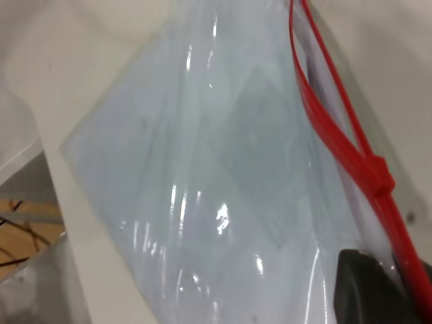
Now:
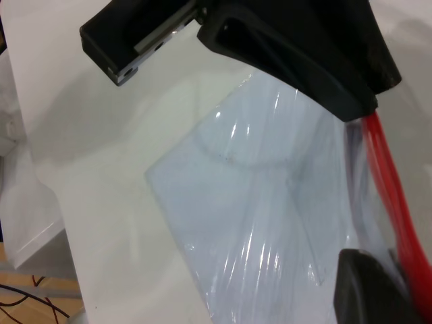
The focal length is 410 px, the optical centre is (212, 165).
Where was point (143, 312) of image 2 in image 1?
[137, 247]
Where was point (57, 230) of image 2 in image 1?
[35, 153]
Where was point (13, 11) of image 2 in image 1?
out of view
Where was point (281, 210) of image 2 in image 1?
[307, 137]
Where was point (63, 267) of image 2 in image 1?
[43, 191]
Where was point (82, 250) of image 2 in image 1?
[64, 176]
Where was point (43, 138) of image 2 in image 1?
[14, 44]
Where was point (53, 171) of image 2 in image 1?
[28, 84]
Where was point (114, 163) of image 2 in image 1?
[101, 76]
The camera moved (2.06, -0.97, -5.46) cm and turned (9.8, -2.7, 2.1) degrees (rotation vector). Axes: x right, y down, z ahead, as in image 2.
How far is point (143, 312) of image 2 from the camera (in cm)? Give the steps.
Match in image 1: (137, 247)
Lens distortion: small
Without the rotation = (137, 247) rotated by (-9.8, 2.7, -2.1) degrees = (158, 325)
Parallax in x = 158 - 143 = 15 px
Pixels from centre = 158 - 212 = -54 px
Depth = (focal length * move right - pixels from centre * move ahead) / parallax = (410 * 2.06 - (-54) * (-5.46)) / 15 = (844.6 - 294.84) / 15 = 549.76 / 15 = 36.7 cm
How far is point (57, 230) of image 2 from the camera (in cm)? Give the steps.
Match in image 1: (35, 153)
Lens distortion: small
Without the rotation = (35, 153) rotated by (-9.8, 2.7, -2.1) degrees = (57, 229)
Parallax in y = 229 - 230 = -1 px, too small to triangulate
Depth by eye: about 102.3 cm
